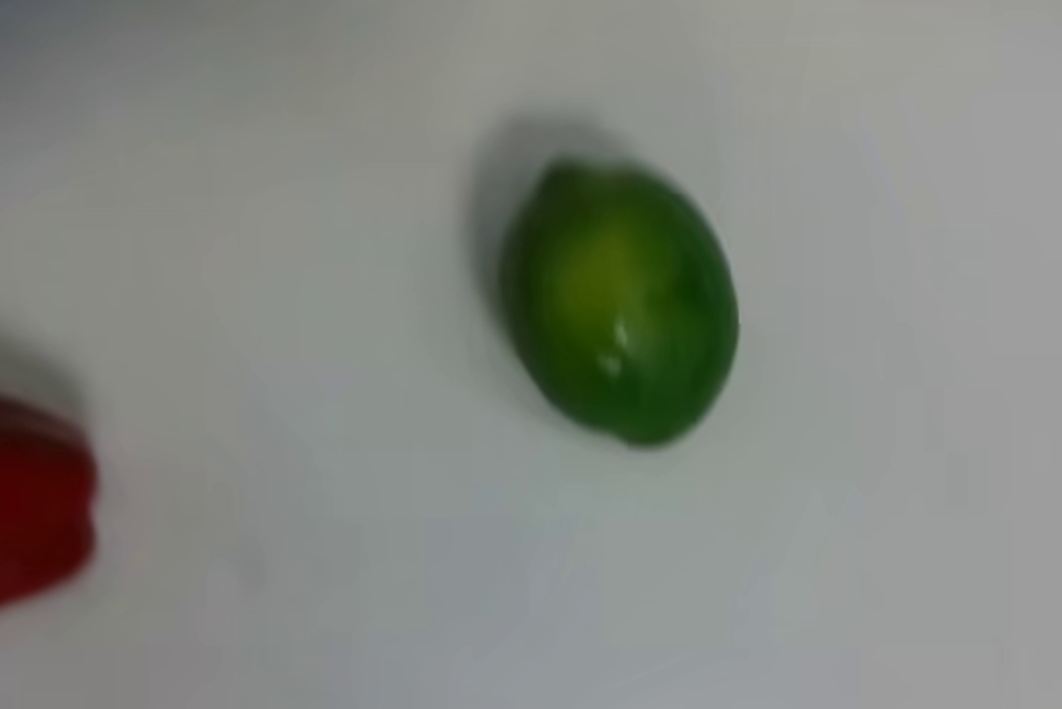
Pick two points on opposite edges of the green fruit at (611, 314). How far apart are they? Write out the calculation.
Physical size ≈ 6.8 cm
Edge pixels: (558, 409), (680, 195)
Size in the image = √((680 - 558)² + (409 - 195)²) = 246 px
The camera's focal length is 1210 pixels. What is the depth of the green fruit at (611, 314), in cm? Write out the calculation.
Depth = focal length × physical size / size in the image = 1210 × 6.8 / 246 = 33.4 cm
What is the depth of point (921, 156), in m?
0.409
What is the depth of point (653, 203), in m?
0.332
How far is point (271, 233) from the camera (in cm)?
37.0
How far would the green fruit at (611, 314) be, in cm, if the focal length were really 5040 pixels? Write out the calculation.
Depth = focal length × physical size / size in the image = 5040 × 6.8 / 246 = 139.3 cm
